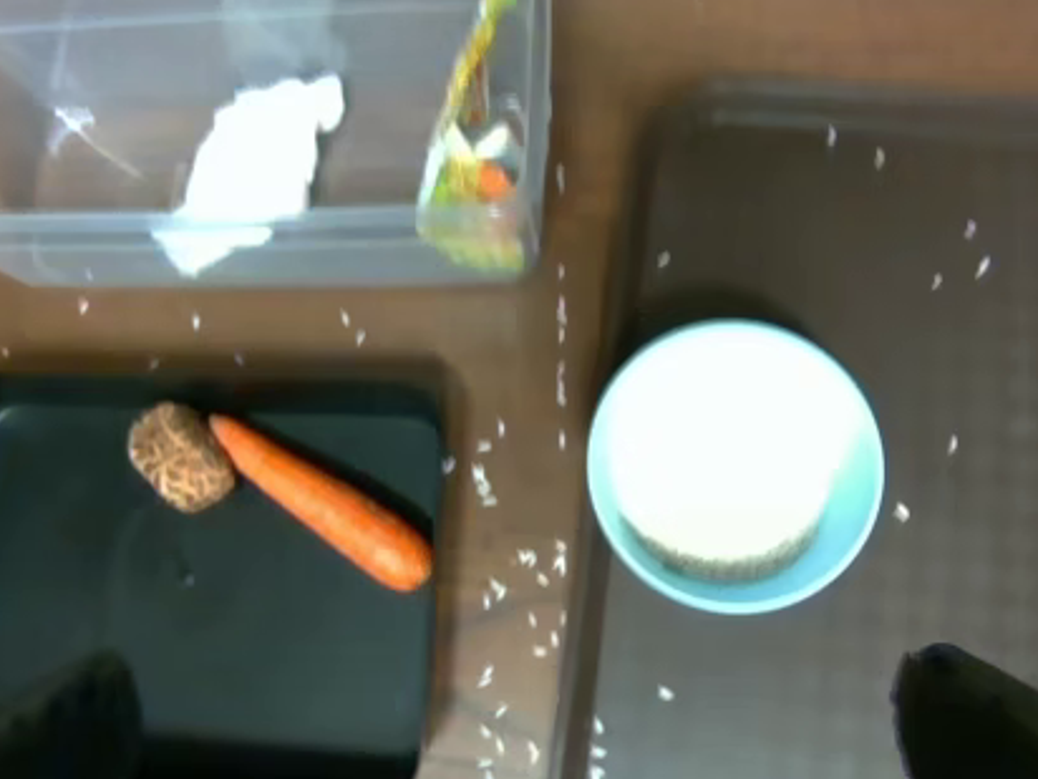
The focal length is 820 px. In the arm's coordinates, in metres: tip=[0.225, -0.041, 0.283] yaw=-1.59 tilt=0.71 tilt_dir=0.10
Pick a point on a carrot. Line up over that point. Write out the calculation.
Carrot: pixel (356, 525)
Spot straight below the gripper: (581, 628)
Error right in the picture ≈ -0.100 m
Error up in the picture ≈ 0.044 m
Picture right, in the arm's axes = (cos(yaw), sin(yaw)) = (cos(-1.59), sin(-1.59)) = (-0.019, -1.000)
Picture up, in the arm's axes = (-sin(yaw), cos(yaw)) = (1.000, -0.019)
Move = error right × picture right + error up × picture up = -0.100 × (-0.019, -1.000) + 0.044 × (1.000, -0.019) = (0.046, 0.099) m
New position = tip + move = (0.225, -0.041) + (0.046, 0.099) = (0.271, 0.058) m
Length of the move = √(0.046² + 0.099²) = 0.109 m
Lined up before the move (within 0.02 m)? 0.109 ≥ 0.02, so no
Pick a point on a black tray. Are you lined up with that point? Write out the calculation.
Black tray: pixel (44, 565)
Spot straight below the gripper: (581, 628)
Error right in the picture ≈ -0.274 m
Error up in the picture ≈ 0.025 m
Picture right, in the arm's axes = (cos(yaw), sin(yaw)) = (cos(-1.59), sin(-1.59)) = (-0.019, -1.000)
Picture up, in the arm's axes = (-sin(yaw), cos(yaw)) = (1.000, -0.019)
Move = error right × picture right + error up × picture up = -0.274 × (-0.019, -1.000) + 0.025 × (1.000, -0.019) = (0.030, 0.274) m
New position = tip + move = (0.225, -0.041) + (0.030, 0.274) = (0.255, 0.233) m
Length of the move = √(0.030² + 0.274²) = 0.276 m
Lined up (within 0.02 m)? 0.276 ≥ 0.02, so no
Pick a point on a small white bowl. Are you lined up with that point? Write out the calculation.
Small white bowl: pixel (709, 356)
Spot straight below the gripper: (581, 628)
Error right in the picture ≈ 0.058 m
Error up in the picture ≈ 0.117 m
Picture right, in the arm's axes = (cos(yaw), sin(yaw)) = (cos(-1.59), sin(-1.59)) = (-0.019, -1.000)
Picture up, in the arm's axes = (-sin(yaw), cos(yaw)) = (1.000, -0.019)
Move = error right × picture right + error up × picture up = 0.058 × (-0.019, -1.000) + 0.117 × (1.000, -0.019) = (0.116, -0.060) m
New position = tip + move = (0.225, -0.041) + (0.116, -0.060) = (0.341, -0.101) m
Length of the move = √(0.116² + (-0.060)²) = 0.131 m
Lined up (within 0.02 m)? 0.131 ≥ 0.02, so no
